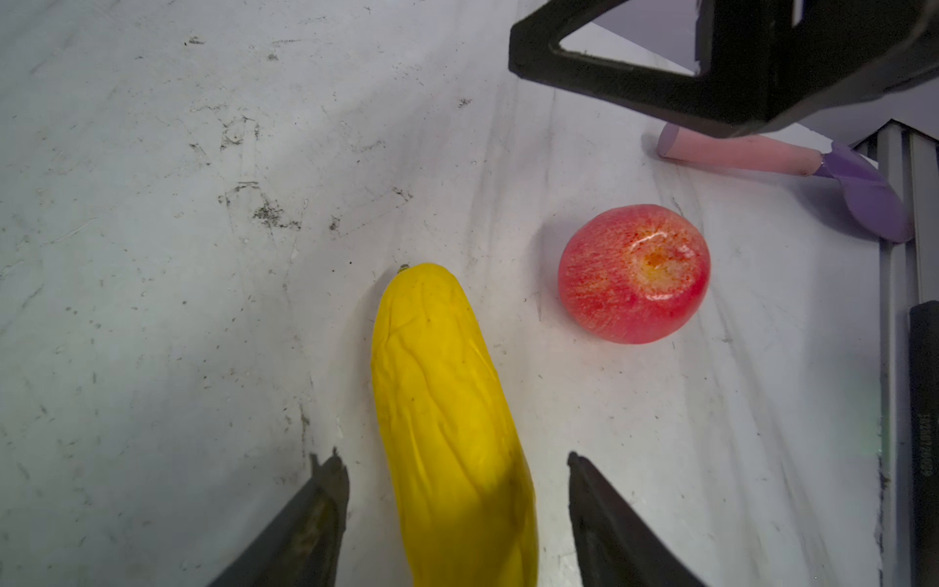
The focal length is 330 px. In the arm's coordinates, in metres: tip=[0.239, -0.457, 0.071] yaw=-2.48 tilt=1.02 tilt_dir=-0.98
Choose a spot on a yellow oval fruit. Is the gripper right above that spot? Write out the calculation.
Yellow oval fruit: pixel (461, 478)
Spot straight below the gripper: (457, 481)
Error right in the image ≈ 0.002 m
Error up in the image ≈ 0.001 m
Image right, in the arm's axes = (cos(yaw), sin(yaw)) = (cos(-2.48), sin(-2.48)) = (-0.789, -0.614)
Image up, in the arm's axes = (-sin(yaw), cos(yaw)) = (0.614, -0.789)
Move = error right × image right + error up × image up = 0.002 × (-0.789, -0.614) + 0.001 × (0.614, -0.789) = (-0.001, -0.002) m
Goal = tip + move = (0.239, -0.457) + (-0.001, -0.002) = (0.238, -0.459) m
Length of the move = √((-0.001)² + (-0.002)²) = 0.002 m
Lined up (within 0.02 m)? 0.002 < 0.02, so yes
